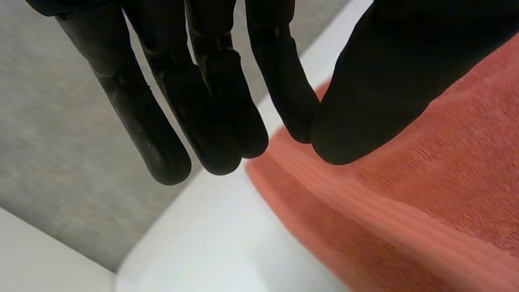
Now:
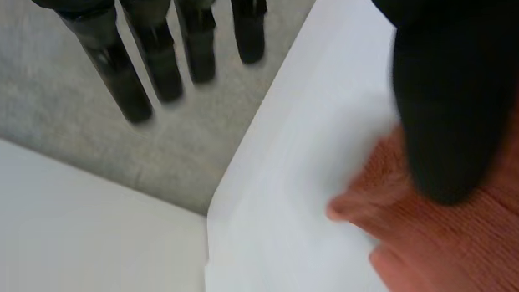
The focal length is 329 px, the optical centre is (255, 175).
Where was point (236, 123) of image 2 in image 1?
[163, 198]
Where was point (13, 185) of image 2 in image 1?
out of view
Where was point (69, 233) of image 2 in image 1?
out of view
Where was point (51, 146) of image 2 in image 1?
out of view
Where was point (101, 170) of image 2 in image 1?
[28, 215]
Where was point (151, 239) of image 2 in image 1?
[62, 287]
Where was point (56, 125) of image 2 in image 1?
out of view
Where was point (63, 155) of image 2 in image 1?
out of view
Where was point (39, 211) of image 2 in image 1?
out of view
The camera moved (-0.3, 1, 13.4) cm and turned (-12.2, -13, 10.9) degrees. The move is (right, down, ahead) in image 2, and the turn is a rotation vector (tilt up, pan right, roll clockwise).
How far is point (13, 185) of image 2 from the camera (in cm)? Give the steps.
Match in image 1: out of view, so can't triangulate
Depth ≈ 44.0 cm
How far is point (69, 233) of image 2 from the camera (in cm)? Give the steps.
Match in image 1: out of view, so can't triangulate
Depth ≈ 41.3 cm
